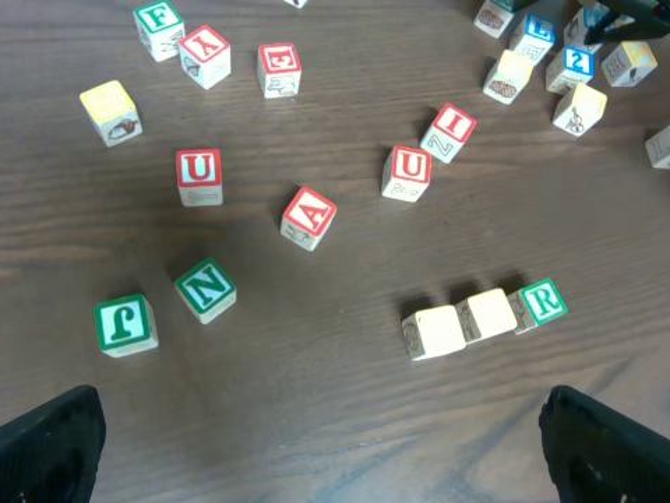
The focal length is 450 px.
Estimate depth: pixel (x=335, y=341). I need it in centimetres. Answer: Approx. 31.9 cm.
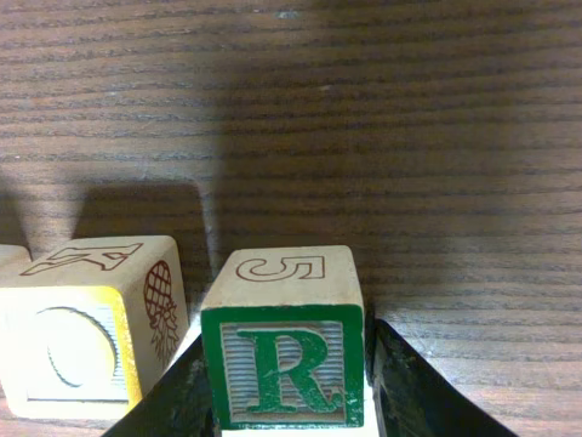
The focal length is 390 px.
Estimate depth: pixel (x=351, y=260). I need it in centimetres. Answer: Approx. 8.9 cm.
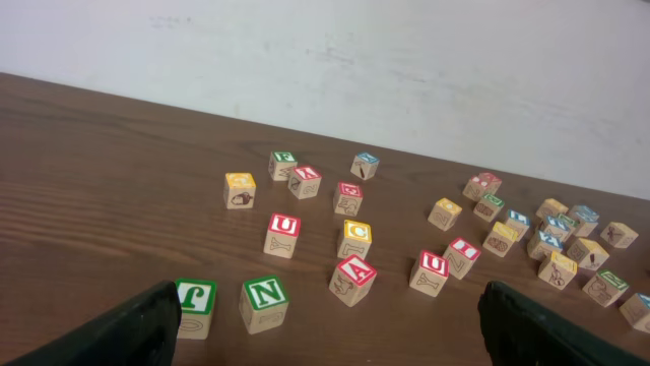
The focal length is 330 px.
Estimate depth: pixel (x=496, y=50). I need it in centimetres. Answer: Approx. 57.4 cm.
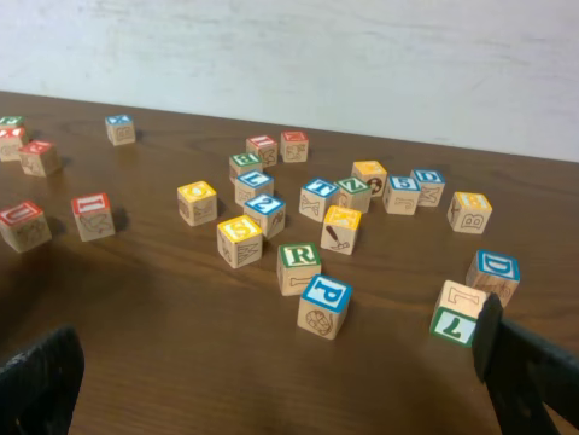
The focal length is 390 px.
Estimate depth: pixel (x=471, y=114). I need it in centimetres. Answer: Approx. 56.1 cm.
